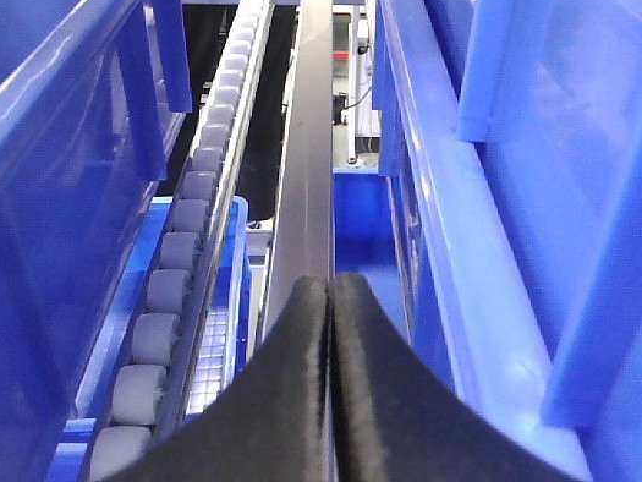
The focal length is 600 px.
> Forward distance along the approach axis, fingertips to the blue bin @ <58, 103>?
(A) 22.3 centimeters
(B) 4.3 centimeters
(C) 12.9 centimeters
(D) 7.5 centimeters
(C)
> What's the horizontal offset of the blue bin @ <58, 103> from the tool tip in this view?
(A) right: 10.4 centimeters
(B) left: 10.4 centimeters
(B)
